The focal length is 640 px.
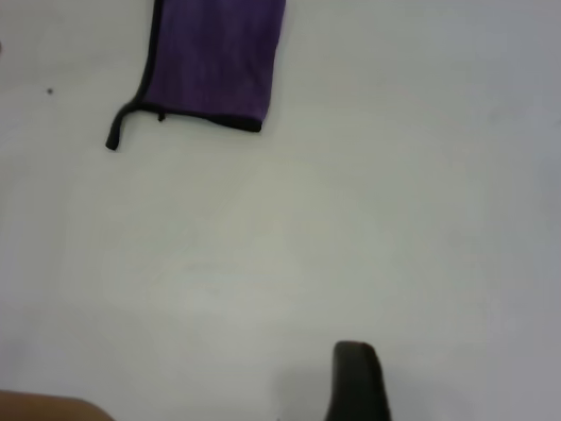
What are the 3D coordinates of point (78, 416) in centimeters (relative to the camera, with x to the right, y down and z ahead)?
(-14.9, 15.2, 47.5)

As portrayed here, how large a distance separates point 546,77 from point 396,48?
0.128 metres

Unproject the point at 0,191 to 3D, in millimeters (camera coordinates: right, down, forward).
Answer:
(-225, -15, 516)

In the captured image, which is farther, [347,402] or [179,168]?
[179,168]

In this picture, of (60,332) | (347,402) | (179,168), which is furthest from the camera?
(179,168)

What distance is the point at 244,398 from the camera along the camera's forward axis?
485 mm

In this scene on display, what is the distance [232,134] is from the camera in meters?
0.537

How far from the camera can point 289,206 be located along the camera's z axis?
0.523 metres

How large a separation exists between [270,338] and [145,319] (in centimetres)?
9.8

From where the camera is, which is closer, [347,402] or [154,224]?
[347,402]

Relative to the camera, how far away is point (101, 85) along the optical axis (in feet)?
1.783

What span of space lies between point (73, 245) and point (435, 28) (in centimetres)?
35.7

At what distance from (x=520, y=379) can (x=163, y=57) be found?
379 mm

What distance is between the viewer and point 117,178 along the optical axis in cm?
52.3

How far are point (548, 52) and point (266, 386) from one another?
369 millimetres

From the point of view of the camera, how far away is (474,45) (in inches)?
22.36

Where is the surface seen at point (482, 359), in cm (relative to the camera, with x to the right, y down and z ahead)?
(15.3, 11.3, 50.0)

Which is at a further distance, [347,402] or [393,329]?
[393,329]

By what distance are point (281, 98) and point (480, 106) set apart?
168 mm

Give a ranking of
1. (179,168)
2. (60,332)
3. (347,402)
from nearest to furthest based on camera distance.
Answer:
(347,402) < (60,332) < (179,168)

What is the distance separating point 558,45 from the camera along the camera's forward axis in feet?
1.874

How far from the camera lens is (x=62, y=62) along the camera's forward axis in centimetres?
54.8

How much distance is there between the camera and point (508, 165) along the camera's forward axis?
0.541m
